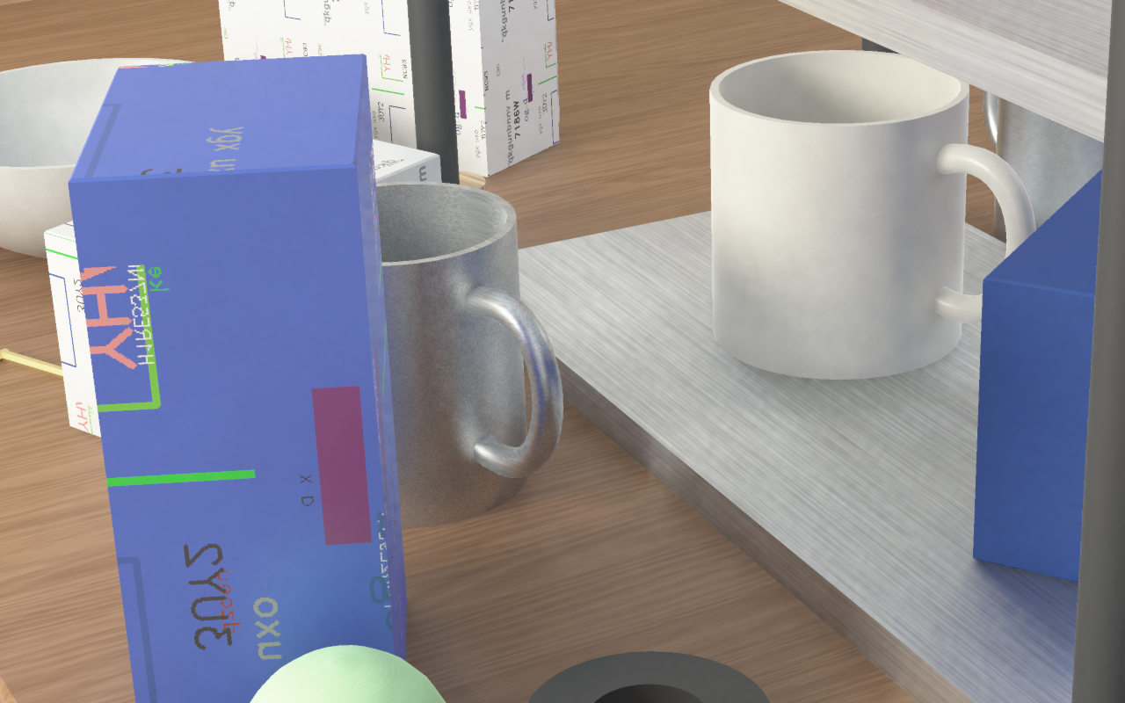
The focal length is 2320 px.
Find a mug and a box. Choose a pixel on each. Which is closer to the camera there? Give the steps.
Mug: pixel (845, 213), depth: about 79.6 cm
Box: pixel (241, 368), depth: about 57.8 cm
Comparison: 57.8 < 79.6
Closer to the camera: box
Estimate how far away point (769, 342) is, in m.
0.825
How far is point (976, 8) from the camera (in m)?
0.574
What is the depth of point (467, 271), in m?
0.734
